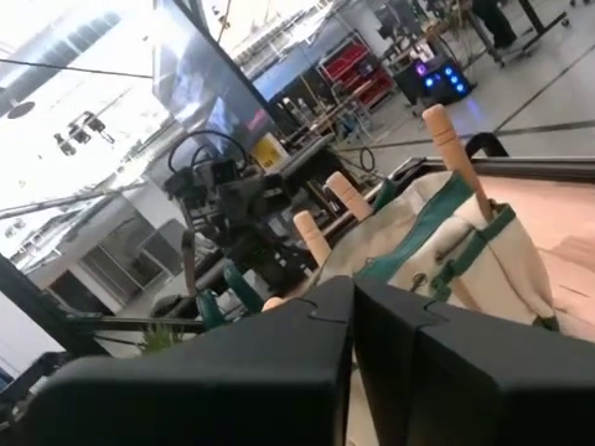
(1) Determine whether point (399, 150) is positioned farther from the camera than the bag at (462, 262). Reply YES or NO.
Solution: YES
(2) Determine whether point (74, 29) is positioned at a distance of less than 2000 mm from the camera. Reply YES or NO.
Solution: NO
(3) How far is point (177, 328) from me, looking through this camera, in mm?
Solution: 770 mm
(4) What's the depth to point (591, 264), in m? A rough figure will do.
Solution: 0.32 m
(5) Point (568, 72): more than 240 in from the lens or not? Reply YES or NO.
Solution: NO
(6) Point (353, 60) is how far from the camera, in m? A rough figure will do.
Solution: 5.26 m
